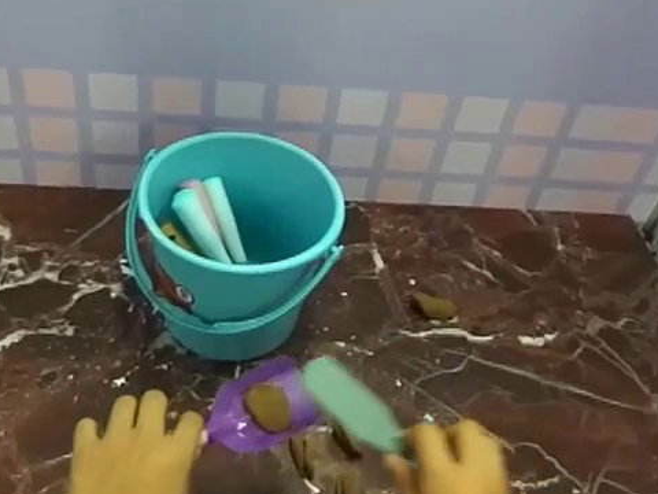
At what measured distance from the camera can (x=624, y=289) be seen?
0.98 metres

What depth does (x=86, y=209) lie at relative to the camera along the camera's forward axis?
0.92 meters

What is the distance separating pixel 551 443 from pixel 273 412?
0.34 m

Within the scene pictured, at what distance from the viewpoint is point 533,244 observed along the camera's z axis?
1016 millimetres

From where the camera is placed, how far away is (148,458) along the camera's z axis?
20.02 inches

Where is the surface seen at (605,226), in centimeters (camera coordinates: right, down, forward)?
(39.0, -3.0, 106.9)

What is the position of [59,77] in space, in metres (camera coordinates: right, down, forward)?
(-0.326, -0.205, 0.835)

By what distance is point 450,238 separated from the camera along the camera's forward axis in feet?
3.26

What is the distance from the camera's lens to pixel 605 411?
0.84 metres

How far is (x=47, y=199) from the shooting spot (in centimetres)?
92.1

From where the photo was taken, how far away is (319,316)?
86.2cm

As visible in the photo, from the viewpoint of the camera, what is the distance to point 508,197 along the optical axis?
3.454 feet

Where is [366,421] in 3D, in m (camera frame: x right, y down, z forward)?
(0.028, 0.136, 0.571)
